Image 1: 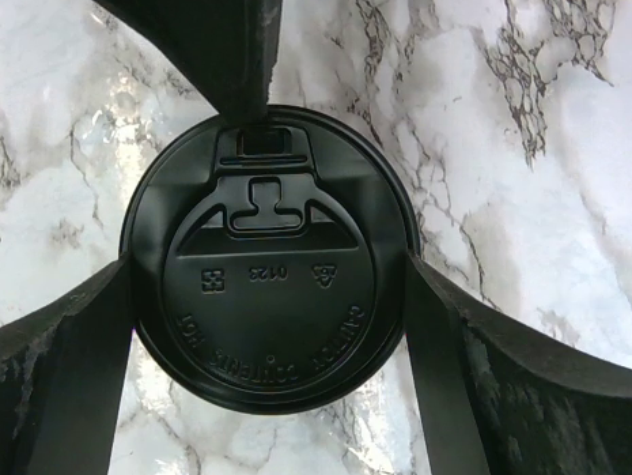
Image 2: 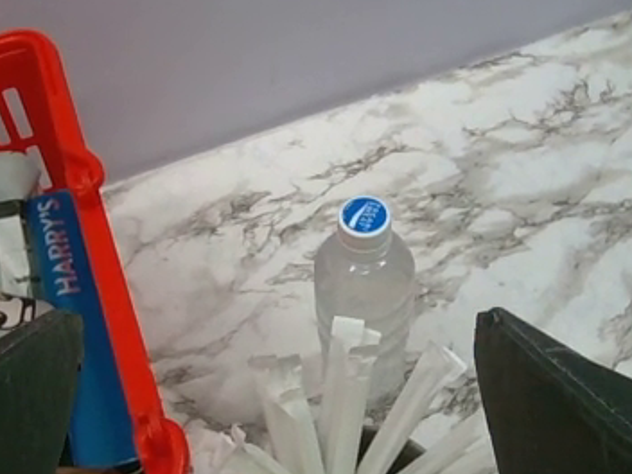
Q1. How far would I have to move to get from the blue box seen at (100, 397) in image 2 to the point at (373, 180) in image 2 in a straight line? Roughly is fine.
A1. About 391 millimeters

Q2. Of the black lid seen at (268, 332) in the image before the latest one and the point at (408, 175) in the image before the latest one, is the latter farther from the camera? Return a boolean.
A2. True

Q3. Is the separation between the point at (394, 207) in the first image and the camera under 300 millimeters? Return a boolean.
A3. True

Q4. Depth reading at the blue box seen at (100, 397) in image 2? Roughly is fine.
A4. About 346 millimeters

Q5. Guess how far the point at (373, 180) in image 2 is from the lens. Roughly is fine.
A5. About 675 millimeters

